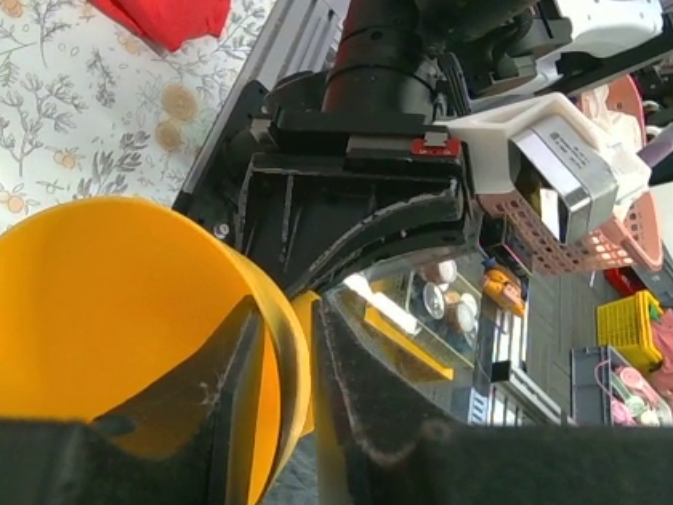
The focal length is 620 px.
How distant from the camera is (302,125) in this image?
283mm

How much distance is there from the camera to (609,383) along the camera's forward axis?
123.28 inches

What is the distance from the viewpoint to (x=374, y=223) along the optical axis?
10.82 inches

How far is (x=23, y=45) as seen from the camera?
0.467m

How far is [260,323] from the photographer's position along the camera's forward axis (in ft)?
0.404

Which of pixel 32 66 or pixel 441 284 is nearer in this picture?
pixel 32 66

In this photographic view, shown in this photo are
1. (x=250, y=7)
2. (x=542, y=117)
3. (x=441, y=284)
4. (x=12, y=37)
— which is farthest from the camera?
(x=441, y=284)

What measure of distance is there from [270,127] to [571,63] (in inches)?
14.47

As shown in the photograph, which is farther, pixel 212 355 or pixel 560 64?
pixel 560 64

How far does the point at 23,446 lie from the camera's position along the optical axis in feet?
0.106

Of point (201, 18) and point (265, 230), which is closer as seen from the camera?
point (265, 230)

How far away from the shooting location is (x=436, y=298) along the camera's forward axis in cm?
81.2

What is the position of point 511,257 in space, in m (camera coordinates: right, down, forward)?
(0.258, 0.006, 0.942)

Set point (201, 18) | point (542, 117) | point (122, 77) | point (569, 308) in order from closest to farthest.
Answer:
point (542, 117) → point (122, 77) → point (201, 18) → point (569, 308)

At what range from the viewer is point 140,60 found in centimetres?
55.1

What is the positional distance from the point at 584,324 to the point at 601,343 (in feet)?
0.490

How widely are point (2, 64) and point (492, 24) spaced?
365mm

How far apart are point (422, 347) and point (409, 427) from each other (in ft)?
2.304

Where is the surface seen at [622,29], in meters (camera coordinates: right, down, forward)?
(0.204, -0.159, 0.449)

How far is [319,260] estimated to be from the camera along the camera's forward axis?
0.920 feet

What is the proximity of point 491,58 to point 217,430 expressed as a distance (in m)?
0.300

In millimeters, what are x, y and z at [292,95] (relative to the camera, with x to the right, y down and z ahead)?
(-36, -126, 492)

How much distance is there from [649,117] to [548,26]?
1.202 m
